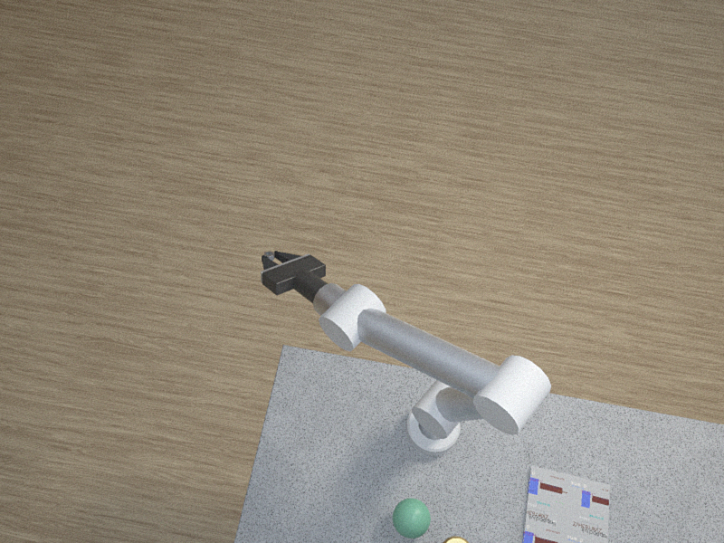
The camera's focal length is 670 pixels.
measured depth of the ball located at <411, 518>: 114 centimetres
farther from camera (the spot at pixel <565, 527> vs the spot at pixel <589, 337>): the spot at pixel <589, 337>
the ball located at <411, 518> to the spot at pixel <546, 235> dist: 137 centimetres
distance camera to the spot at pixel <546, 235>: 228 centimetres
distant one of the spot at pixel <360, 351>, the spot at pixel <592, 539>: the spot at pixel <360, 351>
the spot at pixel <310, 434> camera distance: 127 centimetres
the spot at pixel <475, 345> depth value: 206 centimetres
